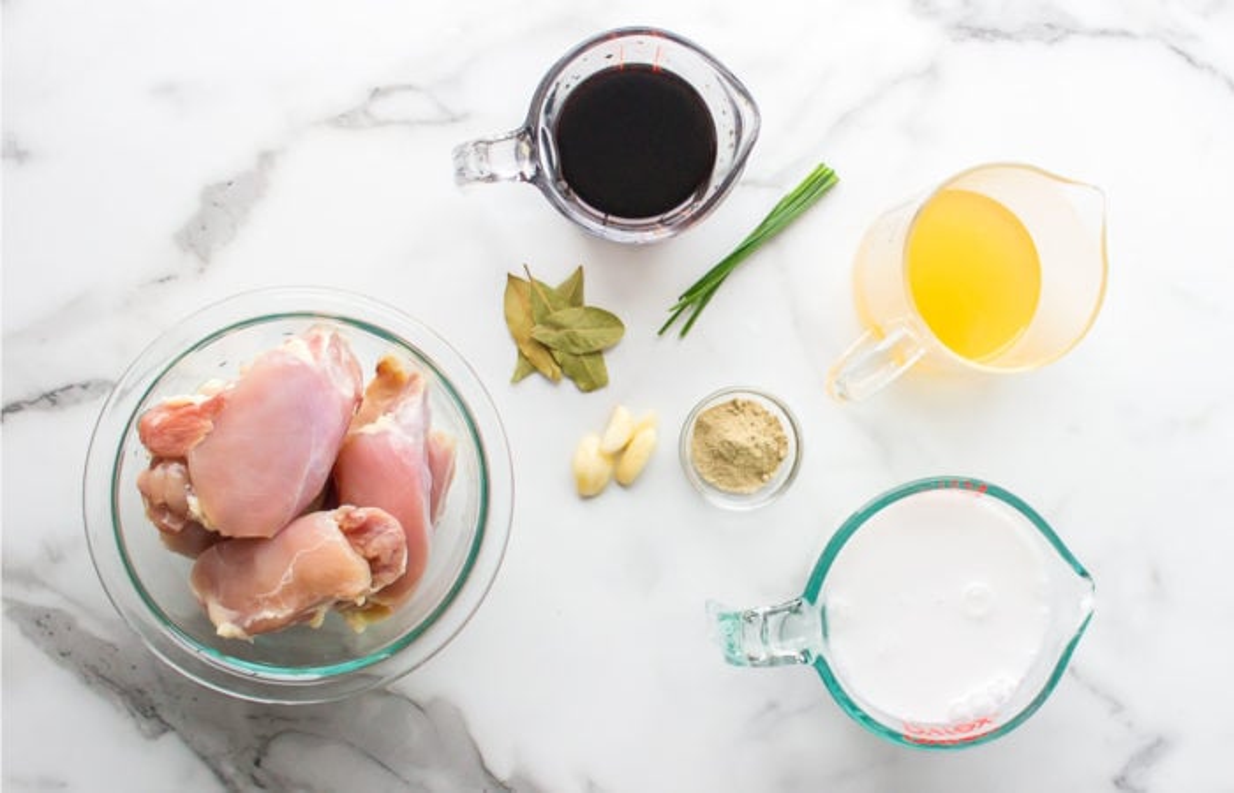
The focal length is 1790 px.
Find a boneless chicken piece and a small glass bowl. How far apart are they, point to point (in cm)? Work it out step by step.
Boneless chicken piece: at (395, 469), depth ≈ 79.5 cm
Small glass bowl: at (298, 645), depth ≈ 85.7 cm
Difference across the image ≈ 10.2 cm
Depth difference = 85.7 - 79.5 = 6.2 cm
Straight-line distance = √(difference across the image² + depth difference²) = √(10.2² + 6.2²) = 11.9 cm
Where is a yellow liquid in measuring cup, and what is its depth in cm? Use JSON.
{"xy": [973, 274], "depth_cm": 90.5}
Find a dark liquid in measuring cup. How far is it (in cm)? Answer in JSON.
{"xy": [635, 141], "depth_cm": 89.1}
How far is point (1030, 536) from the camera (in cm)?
88.0
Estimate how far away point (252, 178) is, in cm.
91.4
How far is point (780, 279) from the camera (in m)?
0.931
